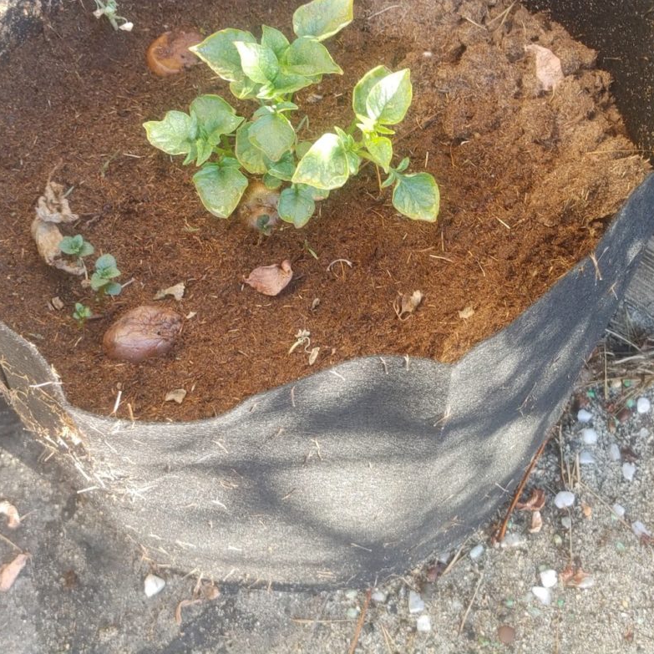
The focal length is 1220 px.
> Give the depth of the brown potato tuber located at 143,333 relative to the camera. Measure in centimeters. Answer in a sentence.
The brown potato tuber located at 143,333 lies at roughly 75.4 cm from the camera.
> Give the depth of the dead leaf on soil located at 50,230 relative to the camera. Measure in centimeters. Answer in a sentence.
The dead leaf on soil located at 50,230 lies at roughly 78.7 cm from the camera.
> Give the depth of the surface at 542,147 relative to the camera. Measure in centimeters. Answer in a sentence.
The surface at 542,147 lies at roughly 80.7 cm from the camera.
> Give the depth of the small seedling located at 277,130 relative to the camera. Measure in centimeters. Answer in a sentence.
The small seedling located at 277,130 lies at roughly 71.9 cm from the camera.
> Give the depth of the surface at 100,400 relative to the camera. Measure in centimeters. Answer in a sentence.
The surface at 100,400 lies at roughly 73.3 cm from the camera.
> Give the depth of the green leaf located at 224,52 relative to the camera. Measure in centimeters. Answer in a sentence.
The green leaf located at 224,52 lies at roughly 73.0 cm from the camera.
